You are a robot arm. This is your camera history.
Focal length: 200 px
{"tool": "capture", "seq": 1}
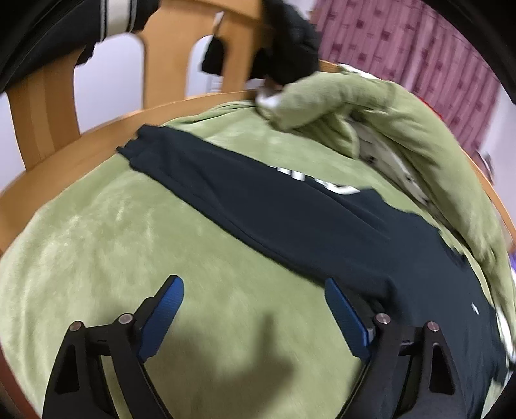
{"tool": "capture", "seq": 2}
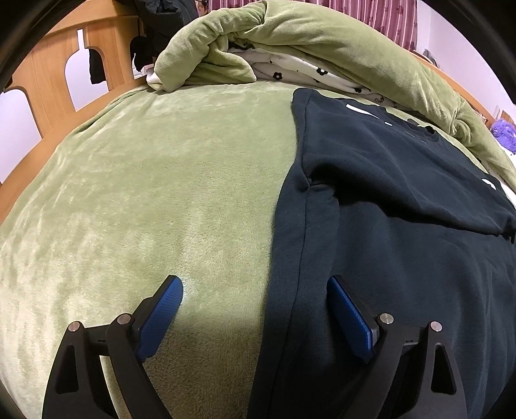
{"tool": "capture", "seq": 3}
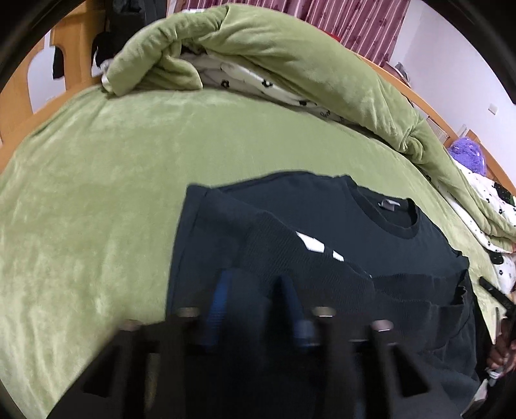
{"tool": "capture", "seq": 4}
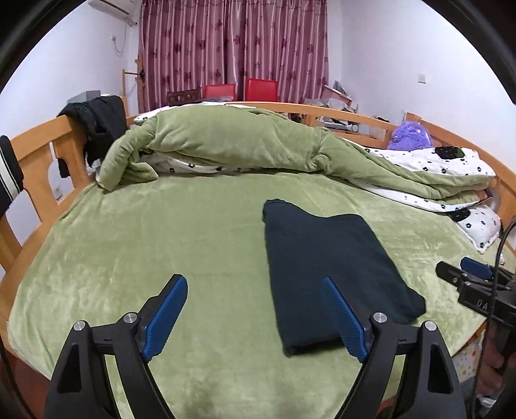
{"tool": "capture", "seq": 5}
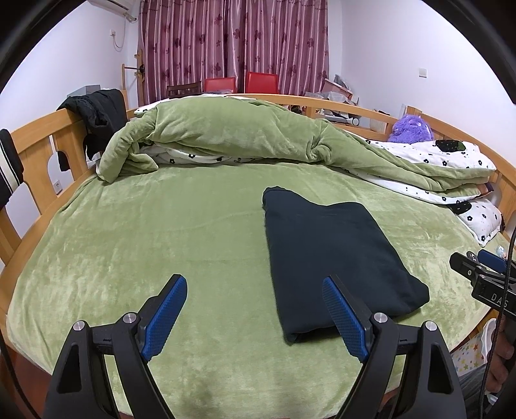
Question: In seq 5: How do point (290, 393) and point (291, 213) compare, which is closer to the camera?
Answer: Point (290, 393)

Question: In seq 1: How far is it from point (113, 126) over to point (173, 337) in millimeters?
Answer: 356mm

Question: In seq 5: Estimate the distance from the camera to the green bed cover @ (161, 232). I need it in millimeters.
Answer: 441mm

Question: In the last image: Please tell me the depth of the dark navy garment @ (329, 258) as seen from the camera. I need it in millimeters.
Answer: 359mm

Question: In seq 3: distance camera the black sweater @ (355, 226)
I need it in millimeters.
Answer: 222mm

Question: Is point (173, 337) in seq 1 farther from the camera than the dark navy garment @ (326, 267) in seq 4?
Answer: No

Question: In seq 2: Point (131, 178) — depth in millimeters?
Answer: 173mm

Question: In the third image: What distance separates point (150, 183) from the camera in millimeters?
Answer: 200mm

